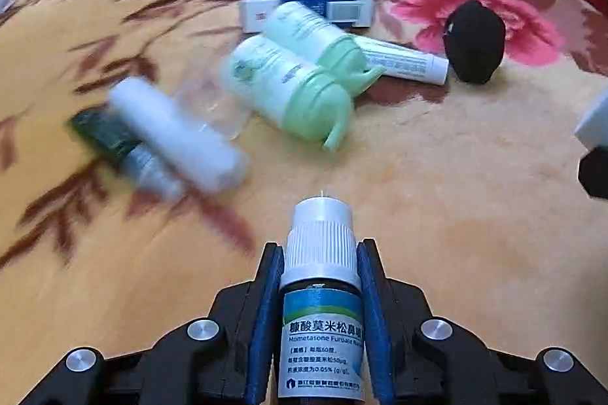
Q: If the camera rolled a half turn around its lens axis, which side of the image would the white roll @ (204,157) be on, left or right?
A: right
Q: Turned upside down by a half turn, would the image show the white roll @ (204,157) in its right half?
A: yes
